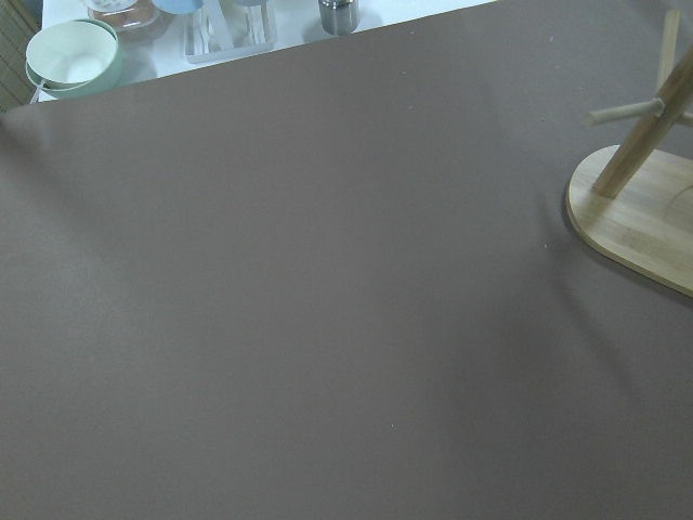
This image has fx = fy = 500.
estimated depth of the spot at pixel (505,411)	430 millimetres
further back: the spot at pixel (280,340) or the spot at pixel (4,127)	the spot at pixel (4,127)
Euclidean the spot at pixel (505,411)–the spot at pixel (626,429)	99 millimetres
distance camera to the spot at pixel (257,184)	540 millimetres
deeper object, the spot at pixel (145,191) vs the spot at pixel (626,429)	the spot at pixel (145,191)
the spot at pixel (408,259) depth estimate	492 millimetres
